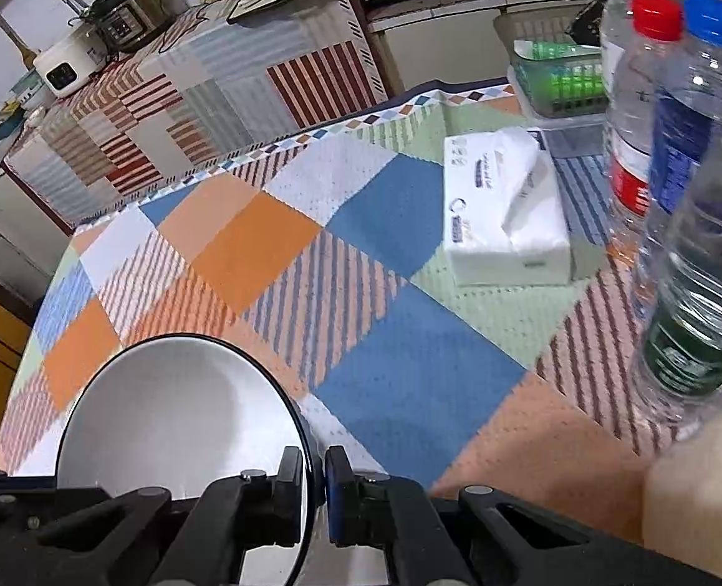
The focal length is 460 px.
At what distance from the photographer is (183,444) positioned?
0.165 meters

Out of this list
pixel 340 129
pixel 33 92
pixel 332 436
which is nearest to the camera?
pixel 332 436

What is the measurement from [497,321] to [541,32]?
0.860 feet

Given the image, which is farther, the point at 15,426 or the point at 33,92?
the point at 33,92

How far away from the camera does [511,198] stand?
1.018 feet

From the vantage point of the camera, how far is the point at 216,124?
50.90 inches

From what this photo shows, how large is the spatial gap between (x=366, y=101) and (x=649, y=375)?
1.187m

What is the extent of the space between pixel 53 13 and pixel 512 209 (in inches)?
71.13

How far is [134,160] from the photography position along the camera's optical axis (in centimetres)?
138.2

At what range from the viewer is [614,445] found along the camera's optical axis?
255 mm

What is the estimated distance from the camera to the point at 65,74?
1226mm

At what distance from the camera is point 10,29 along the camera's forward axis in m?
1.229

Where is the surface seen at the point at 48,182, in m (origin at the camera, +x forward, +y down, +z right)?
(1.407, -0.445, -1.104)

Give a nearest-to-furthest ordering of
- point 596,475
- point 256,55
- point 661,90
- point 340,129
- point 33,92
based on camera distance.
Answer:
point 661,90 < point 596,475 < point 340,129 < point 256,55 < point 33,92

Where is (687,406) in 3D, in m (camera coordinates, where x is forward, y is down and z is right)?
(0.211, 0.054, 0.184)

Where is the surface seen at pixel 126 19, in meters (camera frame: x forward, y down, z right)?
(1.156, -0.887, -0.685)

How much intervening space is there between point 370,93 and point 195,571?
1323mm

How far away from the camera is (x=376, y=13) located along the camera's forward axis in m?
1.067

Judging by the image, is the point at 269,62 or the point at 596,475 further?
the point at 269,62

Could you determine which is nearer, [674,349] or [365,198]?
[674,349]

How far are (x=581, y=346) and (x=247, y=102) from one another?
1200mm

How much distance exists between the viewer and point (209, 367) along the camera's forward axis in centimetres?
16.7

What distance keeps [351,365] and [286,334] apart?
69 mm
